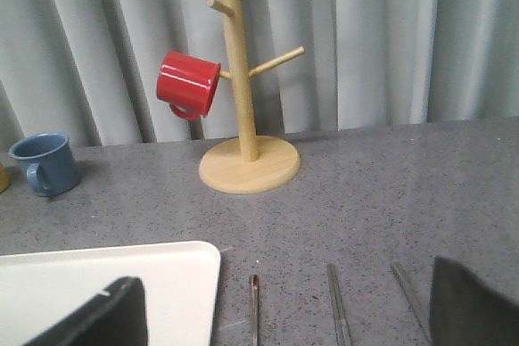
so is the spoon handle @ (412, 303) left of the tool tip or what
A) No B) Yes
A
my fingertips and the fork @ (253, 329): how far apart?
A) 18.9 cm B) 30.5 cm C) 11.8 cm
B
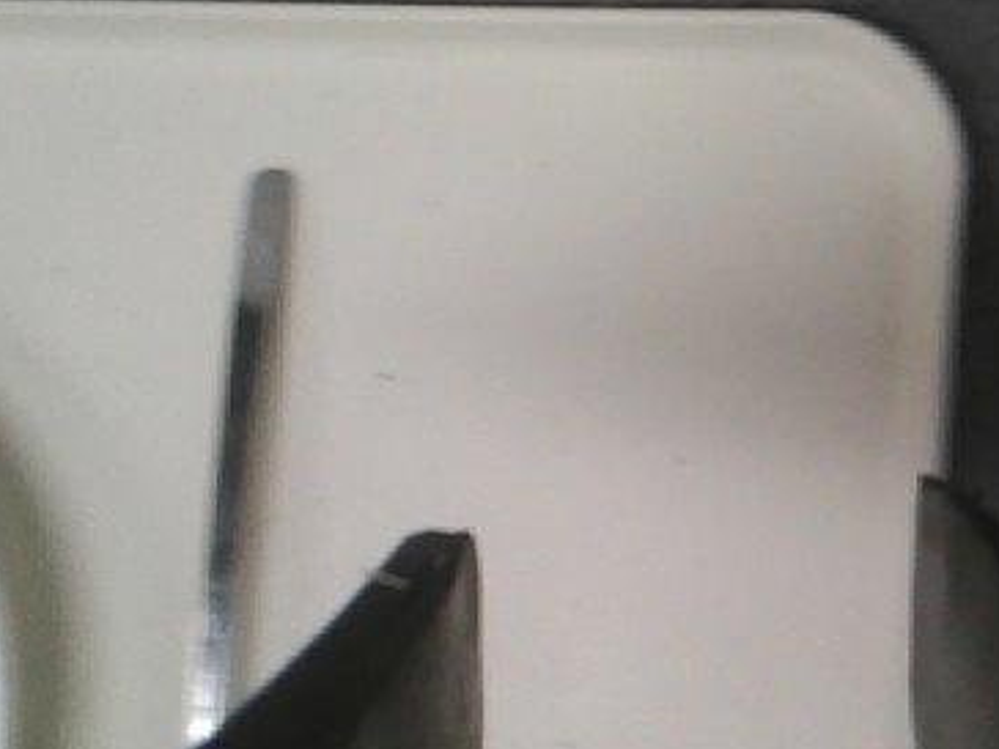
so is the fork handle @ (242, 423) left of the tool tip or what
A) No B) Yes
B
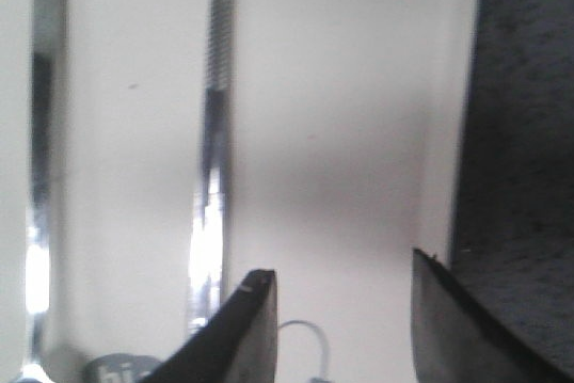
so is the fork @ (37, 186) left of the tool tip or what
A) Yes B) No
A
